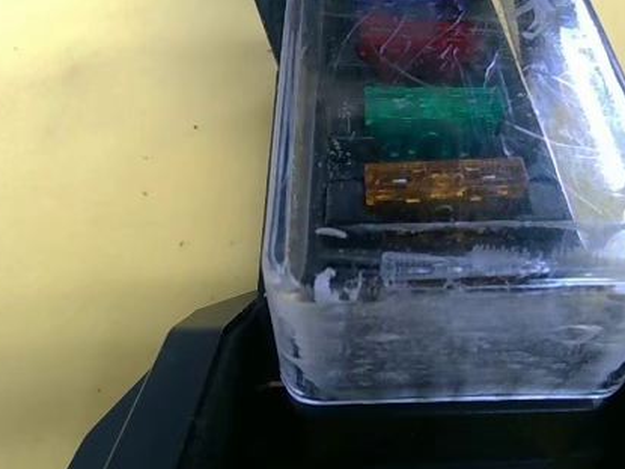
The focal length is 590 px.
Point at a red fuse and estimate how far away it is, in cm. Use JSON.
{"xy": [404, 49], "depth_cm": 8.1}
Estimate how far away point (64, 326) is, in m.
0.10
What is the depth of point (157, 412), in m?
0.06
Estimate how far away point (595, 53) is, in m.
0.08
